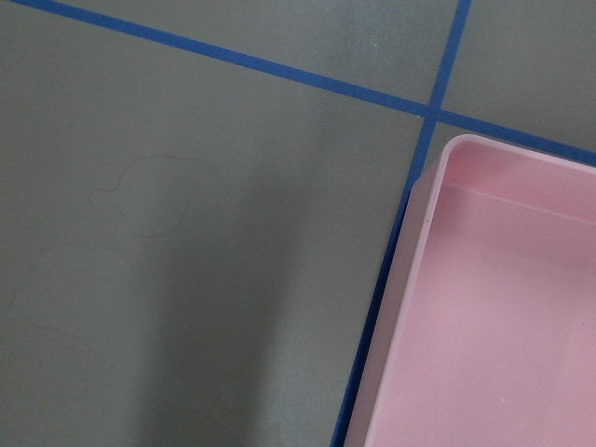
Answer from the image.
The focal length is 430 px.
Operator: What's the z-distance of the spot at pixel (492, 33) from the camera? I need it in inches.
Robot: It's about 13.6 in away.
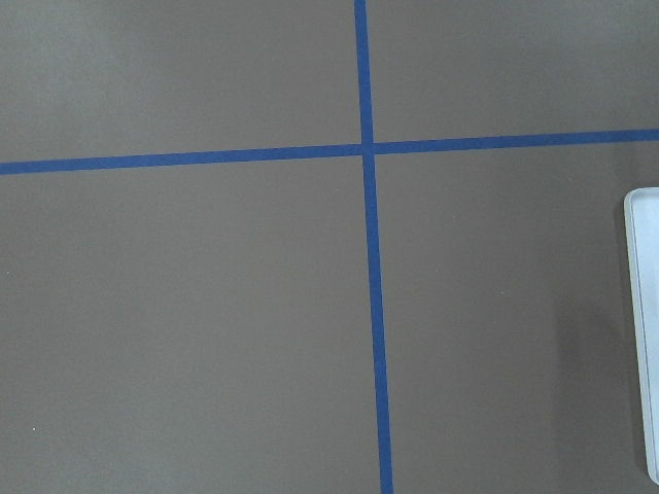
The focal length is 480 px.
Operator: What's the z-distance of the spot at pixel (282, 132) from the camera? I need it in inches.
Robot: It's about 16.0 in away.
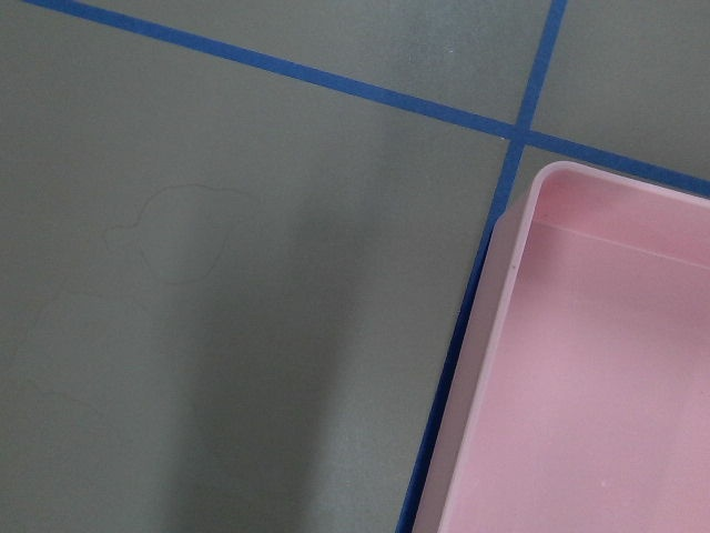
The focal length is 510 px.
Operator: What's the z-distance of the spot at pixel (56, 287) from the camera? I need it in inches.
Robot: It's about 13.5 in away.
